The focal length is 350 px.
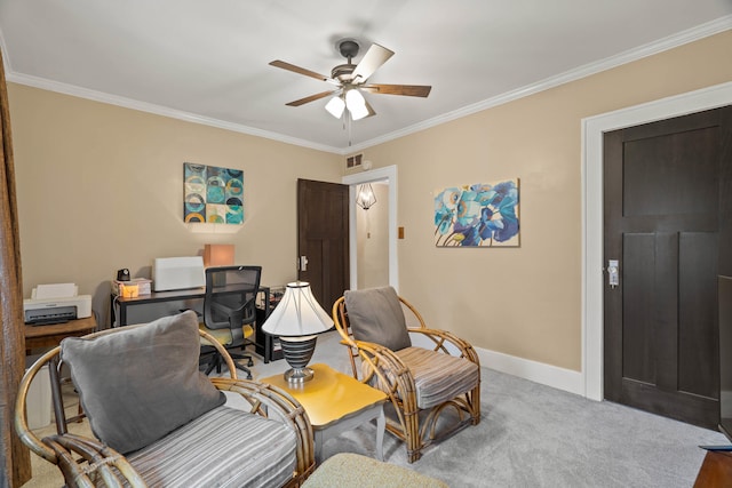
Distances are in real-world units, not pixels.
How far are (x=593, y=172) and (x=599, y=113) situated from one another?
17.4 inches

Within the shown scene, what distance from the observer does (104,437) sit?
4.26ft

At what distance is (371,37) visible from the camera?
2.31 meters

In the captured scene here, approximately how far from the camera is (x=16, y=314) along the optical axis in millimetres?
1729

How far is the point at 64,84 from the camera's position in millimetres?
2961

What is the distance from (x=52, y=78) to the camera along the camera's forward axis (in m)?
2.87

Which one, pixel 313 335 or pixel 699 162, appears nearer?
pixel 313 335

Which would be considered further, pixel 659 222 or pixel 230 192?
pixel 230 192

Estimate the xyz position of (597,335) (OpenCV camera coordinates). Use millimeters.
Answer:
(1796, 709, 2717)

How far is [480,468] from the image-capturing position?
192 centimetres

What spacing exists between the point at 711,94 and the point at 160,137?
14.6 feet

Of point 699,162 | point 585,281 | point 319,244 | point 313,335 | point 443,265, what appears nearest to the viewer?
point 313,335

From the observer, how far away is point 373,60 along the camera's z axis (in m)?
2.13

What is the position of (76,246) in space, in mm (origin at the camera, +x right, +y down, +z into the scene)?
(-2539, 20, 3068)

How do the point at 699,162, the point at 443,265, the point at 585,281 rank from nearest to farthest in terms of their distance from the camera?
1. the point at 699,162
2. the point at 585,281
3. the point at 443,265

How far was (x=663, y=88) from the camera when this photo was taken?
241 cm

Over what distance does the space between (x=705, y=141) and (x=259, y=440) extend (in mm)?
3130

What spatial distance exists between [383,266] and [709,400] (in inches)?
165

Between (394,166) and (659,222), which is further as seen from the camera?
(394,166)

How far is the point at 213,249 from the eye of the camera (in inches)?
144

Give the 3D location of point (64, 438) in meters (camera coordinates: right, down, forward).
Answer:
(-1.08, 0.70, 1.26)

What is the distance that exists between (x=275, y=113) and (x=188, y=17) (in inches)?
61.2

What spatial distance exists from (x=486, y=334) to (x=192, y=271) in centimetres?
295
